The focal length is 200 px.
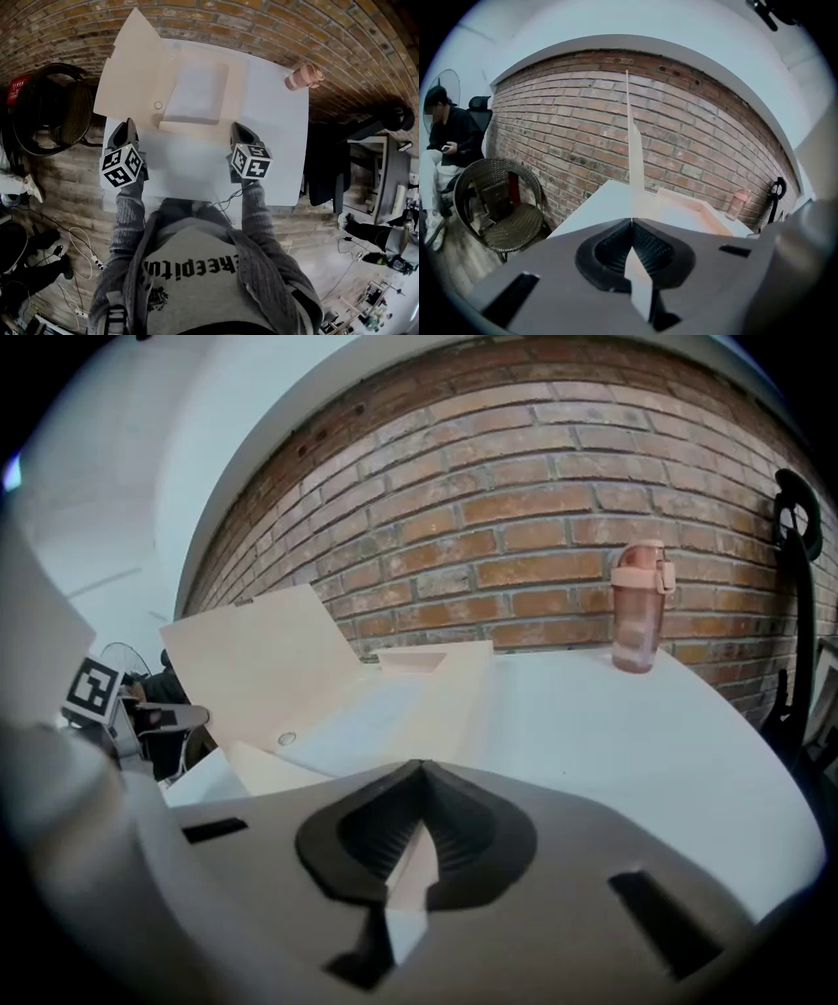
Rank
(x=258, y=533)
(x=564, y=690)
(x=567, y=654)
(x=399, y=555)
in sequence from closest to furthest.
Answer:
(x=564, y=690)
(x=567, y=654)
(x=399, y=555)
(x=258, y=533)

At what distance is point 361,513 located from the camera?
0.35 m

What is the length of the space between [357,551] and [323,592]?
152 millimetres

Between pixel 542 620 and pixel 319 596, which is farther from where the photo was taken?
pixel 319 596

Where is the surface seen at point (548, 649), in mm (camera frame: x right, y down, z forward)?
(245, -29, 344)

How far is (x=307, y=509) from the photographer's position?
0.39 m

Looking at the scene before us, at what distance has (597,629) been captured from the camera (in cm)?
29.3

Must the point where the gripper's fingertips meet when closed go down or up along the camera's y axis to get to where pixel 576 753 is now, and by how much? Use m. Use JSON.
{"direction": "down", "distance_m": 0.031}

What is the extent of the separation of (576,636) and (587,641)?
2.5 centimetres

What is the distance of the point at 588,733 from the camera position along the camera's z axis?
16.3 centimetres

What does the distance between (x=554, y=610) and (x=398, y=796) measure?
0.38 m

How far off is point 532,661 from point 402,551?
32.8 cm

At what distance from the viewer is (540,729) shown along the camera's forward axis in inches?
7.57

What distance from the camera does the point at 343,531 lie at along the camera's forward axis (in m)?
0.38

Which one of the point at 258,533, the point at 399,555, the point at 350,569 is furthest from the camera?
the point at 258,533

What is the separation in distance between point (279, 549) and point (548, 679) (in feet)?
2.48

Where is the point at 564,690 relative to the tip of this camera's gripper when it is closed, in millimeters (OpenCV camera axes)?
(203, -17, 130)

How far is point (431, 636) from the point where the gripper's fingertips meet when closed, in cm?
33.8

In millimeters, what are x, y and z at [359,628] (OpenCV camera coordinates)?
(-161, -94, 482)

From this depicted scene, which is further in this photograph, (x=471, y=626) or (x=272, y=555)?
(x=272, y=555)

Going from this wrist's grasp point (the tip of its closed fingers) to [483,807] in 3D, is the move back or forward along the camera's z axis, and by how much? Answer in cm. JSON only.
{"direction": "back", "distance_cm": 4.7}

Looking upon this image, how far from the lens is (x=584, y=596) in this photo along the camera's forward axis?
0.920 ft

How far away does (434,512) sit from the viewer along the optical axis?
0.31 metres

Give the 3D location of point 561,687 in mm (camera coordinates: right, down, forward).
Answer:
(197, 33, 244)

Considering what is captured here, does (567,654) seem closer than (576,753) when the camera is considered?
No

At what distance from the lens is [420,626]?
1.383 feet

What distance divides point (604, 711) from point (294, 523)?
2.476ft
